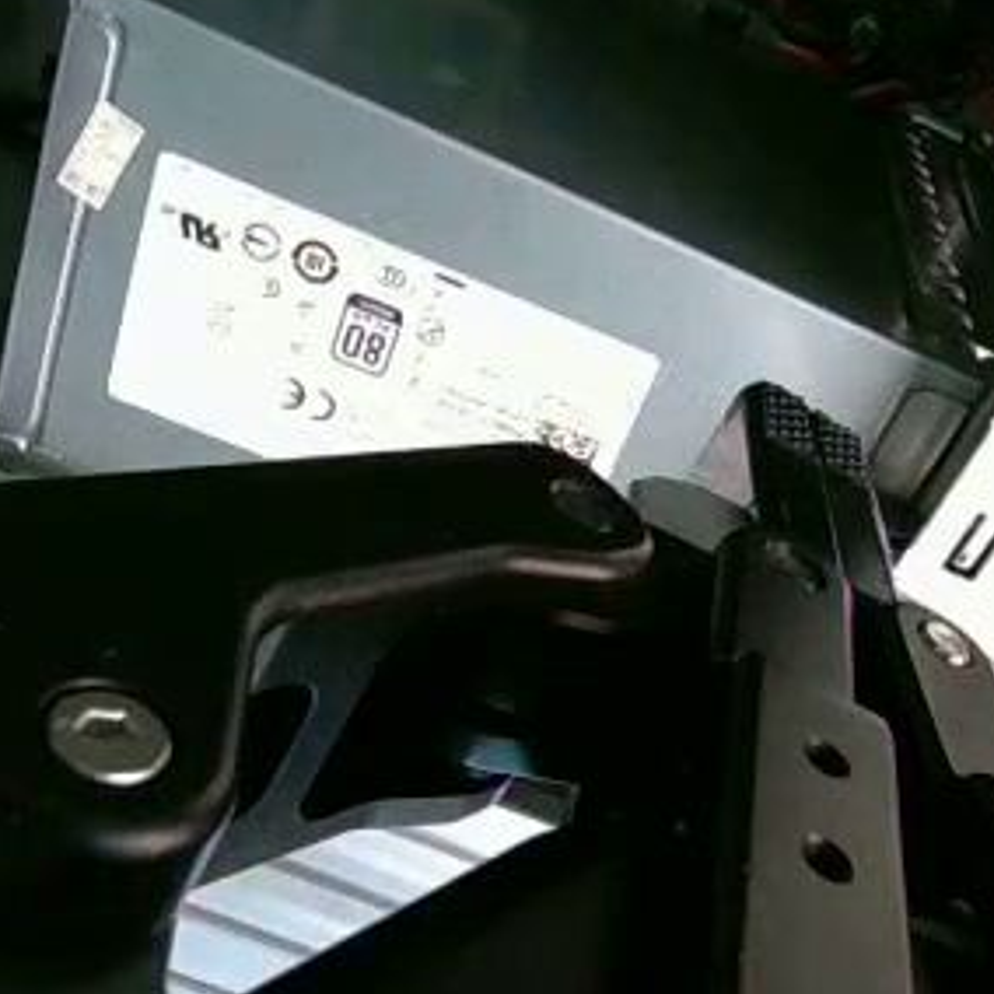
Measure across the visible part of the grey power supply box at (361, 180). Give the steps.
Actual size ~ 14.7 cm
Opposite edges: (39, 173), (889, 193)
Size in the image = sqrt((889 - 39)**2 + (193 - 173)**2) = 850 px
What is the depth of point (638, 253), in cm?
20.1
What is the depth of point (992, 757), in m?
0.109
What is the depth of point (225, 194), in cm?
19.9
